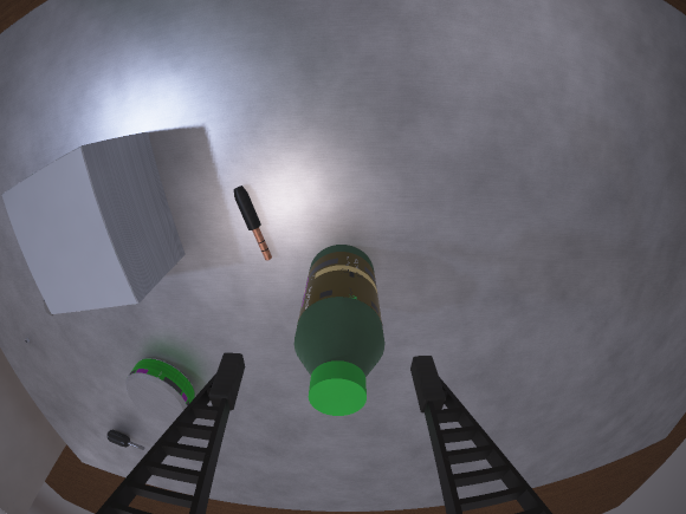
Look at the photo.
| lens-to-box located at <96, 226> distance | 0.176 m |
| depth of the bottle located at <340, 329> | 0.178 m |
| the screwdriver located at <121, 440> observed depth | 0.401 m |
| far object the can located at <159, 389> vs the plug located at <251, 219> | The can |
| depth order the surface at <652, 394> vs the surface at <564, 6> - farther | The surface at <652, 394> |
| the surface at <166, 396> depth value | 0.312 m |
